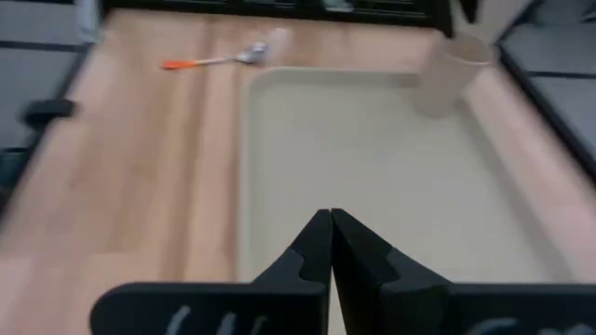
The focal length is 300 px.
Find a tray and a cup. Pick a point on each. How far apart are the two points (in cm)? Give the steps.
Tray: at (342, 150), depth ≈ 39.4 cm
Cup: at (462, 55), depth ≈ 40.6 cm
Difference across the image ≈ 21.0 cm
Depth difference = 40.6 − 39.4 = 1.2 cm
Distance = √(difference across the image² + depth difference²) = √(21.0² + 1.2²) = 21.0 cm
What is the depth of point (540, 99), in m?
0.496
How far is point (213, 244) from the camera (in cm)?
30.5
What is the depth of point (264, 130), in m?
0.400
